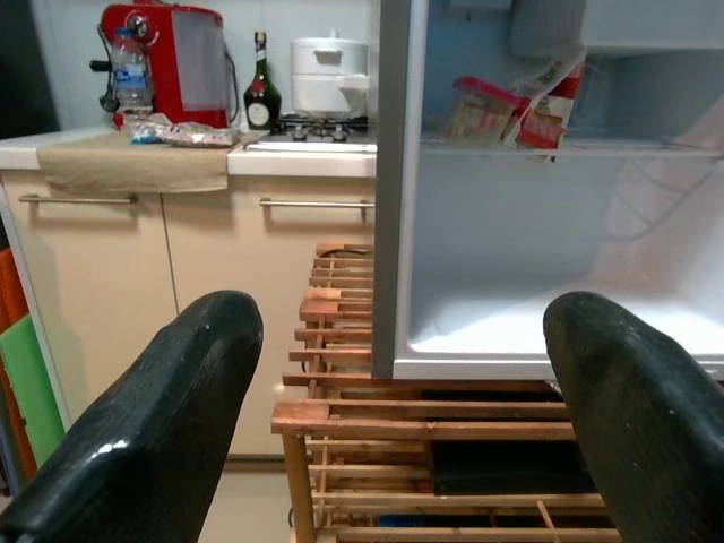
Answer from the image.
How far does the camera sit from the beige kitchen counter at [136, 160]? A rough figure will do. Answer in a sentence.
The distance from the camera to the beige kitchen counter at [136, 160] comes out to 80 cm.

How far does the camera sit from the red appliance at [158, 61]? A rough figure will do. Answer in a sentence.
The distance from the camera to the red appliance at [158, 61] comes out to 102 cm.

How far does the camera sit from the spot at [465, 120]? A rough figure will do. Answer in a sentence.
The distance from the camera to the spot at [465, 120] comes out to 48 cm.

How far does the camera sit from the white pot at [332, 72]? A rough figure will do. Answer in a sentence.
The distance from the camera to the white pot at [332, 72] comes out to 101 cm.

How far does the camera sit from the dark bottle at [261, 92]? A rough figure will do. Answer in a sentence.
The distance from the camera to the dark bottle at [261, 92] comes out to 114 cm.

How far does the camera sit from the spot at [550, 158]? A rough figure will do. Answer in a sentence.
The distance from the camera to the spot at [550, 158] comes out to 56 cm.

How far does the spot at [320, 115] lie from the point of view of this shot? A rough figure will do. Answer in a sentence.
In this image, the depth of the spot at [320, 115] is roughly 105 cm.

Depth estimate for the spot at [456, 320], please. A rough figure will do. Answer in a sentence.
The image puts the spot at [456, 320] at a depth of 52 cm.

